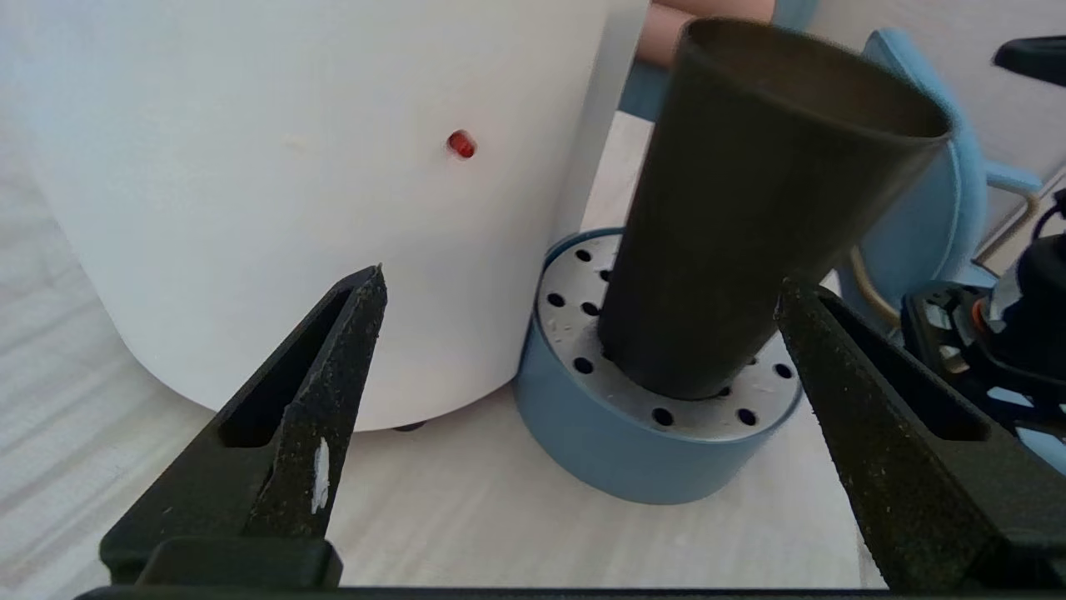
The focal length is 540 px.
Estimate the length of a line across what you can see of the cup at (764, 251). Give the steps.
Physical span ≈ 12.0 cm
Edges: (725, 384), (828, 43)
Span in the image = √((828 - 725)² + (384 - 43)²) = 356 px
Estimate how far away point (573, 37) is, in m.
0.134
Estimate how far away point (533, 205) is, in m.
0.167
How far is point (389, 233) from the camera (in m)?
0.146
